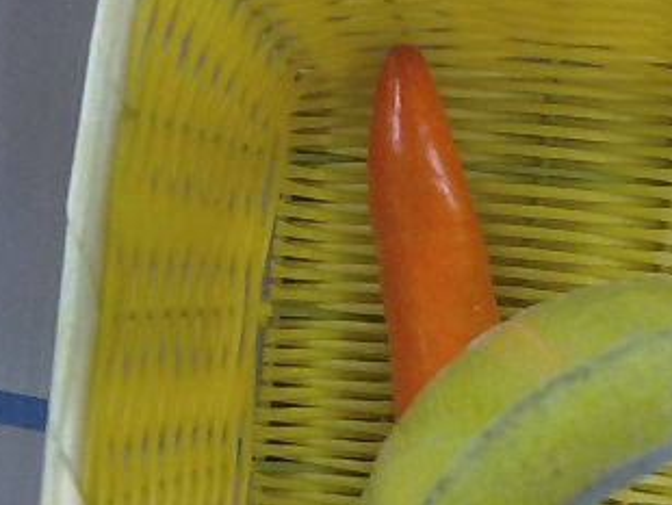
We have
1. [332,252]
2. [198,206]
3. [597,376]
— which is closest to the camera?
[597,376]

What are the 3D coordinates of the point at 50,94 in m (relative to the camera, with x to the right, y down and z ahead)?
(-0.082, -0.045, 0.291)

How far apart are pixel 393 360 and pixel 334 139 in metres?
0.064

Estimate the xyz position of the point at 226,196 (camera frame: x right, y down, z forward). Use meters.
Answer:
(-0.029, -0.015, 0.263)

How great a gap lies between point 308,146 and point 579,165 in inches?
2.90

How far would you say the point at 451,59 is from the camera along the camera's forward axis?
0.269m

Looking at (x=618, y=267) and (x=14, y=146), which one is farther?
(x=14, y=146)

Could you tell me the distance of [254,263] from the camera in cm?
27.5

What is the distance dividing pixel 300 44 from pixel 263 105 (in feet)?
0.061

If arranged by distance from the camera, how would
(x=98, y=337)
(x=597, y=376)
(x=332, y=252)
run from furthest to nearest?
(x=332, y=252) > (x=98, y=337) > (x=597, y=376)

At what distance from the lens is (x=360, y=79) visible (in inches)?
10.80

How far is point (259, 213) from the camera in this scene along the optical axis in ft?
0.898

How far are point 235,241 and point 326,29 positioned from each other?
0.199 feet

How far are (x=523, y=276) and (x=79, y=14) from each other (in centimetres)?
14.6

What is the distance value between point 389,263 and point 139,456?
7.8 centimetres

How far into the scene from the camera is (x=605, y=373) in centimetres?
12.7

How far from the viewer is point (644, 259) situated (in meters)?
0.265

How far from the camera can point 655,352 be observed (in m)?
0.127

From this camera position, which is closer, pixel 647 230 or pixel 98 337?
pixel 98 337

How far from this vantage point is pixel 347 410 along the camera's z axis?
27.9cm

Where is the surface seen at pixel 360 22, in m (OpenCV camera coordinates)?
(0.006, -0.059, 0.261)

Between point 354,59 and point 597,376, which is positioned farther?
point 354,59

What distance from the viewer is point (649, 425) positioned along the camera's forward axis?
12.6cm
